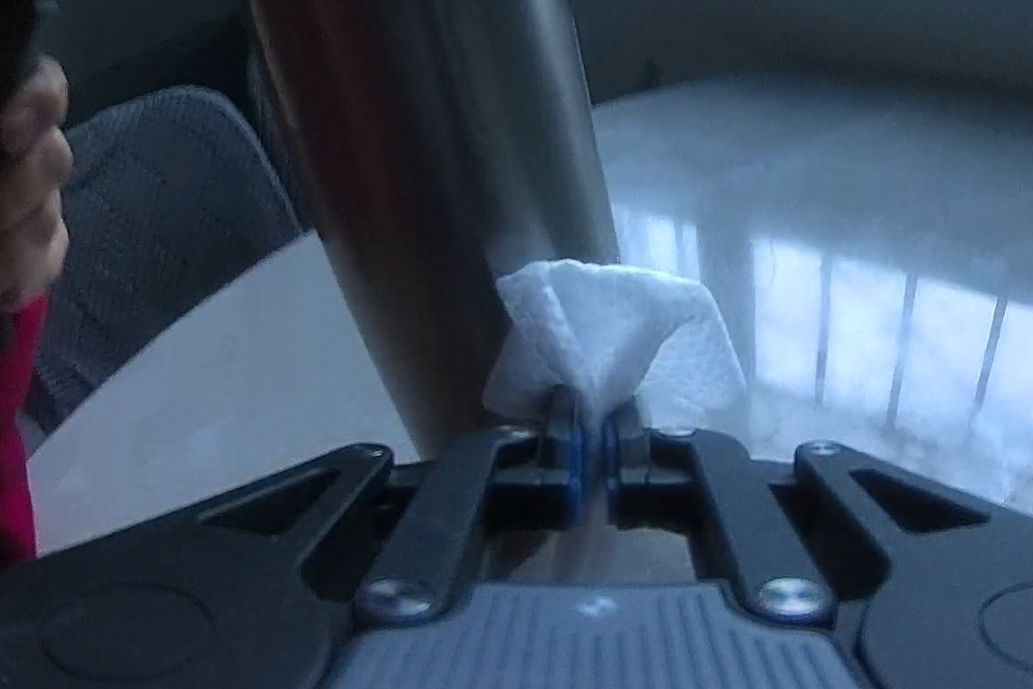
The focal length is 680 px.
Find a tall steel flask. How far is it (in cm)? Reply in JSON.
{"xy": [410, 44], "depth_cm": 11.4}
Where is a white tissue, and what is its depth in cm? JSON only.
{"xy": [615, 335], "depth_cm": 12.9}
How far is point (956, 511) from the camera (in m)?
0.069
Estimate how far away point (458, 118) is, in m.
0.121
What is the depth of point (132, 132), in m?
0.668
